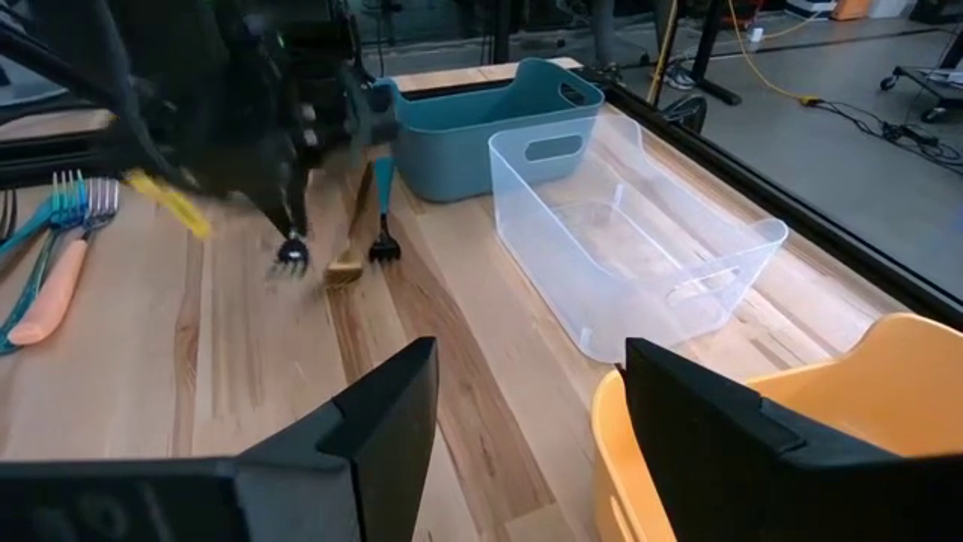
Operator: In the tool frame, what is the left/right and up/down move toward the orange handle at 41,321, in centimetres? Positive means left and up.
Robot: (31.0, -8.9)
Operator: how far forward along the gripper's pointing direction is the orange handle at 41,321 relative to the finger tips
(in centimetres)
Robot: 19.1
